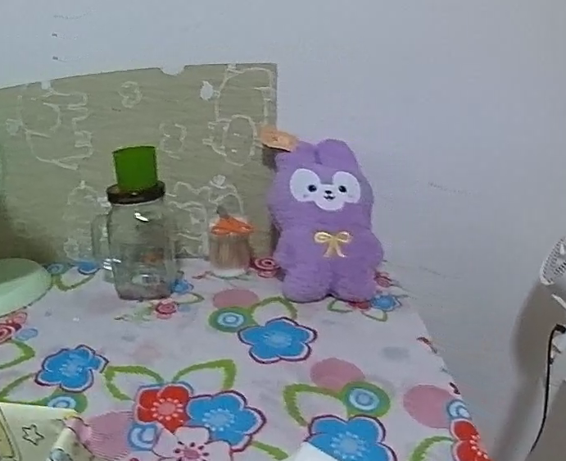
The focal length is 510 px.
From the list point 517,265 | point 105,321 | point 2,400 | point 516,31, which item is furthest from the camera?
point 517,265

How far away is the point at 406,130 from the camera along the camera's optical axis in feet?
2.368

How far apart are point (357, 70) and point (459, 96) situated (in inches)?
6.26

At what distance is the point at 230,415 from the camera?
1.352ft

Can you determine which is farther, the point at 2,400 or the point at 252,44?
the point at 252,44

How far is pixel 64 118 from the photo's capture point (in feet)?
2.196

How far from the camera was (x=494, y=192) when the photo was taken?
76.2 cm

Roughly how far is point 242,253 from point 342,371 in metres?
0.251

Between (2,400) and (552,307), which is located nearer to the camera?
(2,400)

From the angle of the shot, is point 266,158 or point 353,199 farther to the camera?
point 266,158

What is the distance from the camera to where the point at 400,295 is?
0.652 metres

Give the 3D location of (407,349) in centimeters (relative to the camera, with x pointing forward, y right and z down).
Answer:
(52.8, 13.8, 12.0)

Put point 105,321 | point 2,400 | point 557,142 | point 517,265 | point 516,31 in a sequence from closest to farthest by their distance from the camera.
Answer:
point 2,400 → point 105,321 → point 516,31 → point 557,142 → point 517,265

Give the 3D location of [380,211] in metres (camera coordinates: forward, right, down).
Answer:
(0.756, 0.148, -0.033)

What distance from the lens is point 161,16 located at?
0.641 m

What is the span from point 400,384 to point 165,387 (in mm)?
227

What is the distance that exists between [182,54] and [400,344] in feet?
1.517

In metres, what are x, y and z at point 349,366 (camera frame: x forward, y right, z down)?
(0.494, 0.069, 0.132)

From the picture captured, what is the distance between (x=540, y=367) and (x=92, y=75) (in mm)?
917

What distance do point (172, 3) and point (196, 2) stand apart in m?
0.033

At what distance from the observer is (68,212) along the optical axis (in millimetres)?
713

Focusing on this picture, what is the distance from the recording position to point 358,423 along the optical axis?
411mm

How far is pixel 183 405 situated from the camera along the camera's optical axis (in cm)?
42.2
